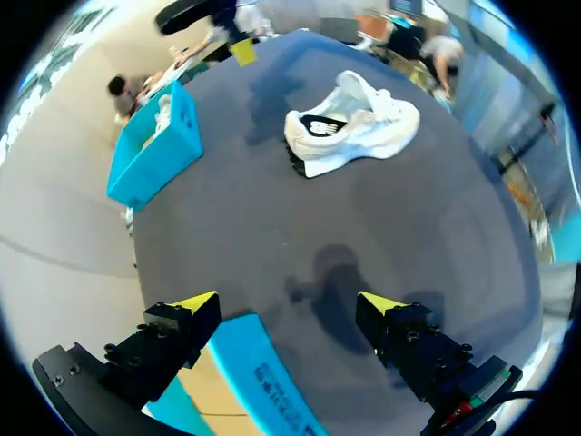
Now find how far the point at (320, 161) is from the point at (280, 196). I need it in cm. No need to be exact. Somewhere around 10 centimetres.
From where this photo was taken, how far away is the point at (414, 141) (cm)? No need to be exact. The point at (414, 141) sits about 32 centimetres away.
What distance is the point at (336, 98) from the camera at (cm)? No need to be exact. That's 28 centimetres.
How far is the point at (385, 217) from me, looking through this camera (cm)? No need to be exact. It's 30 centimetres away.
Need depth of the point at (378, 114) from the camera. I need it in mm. Around 247 millimetres.
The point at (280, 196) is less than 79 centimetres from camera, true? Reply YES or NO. YES
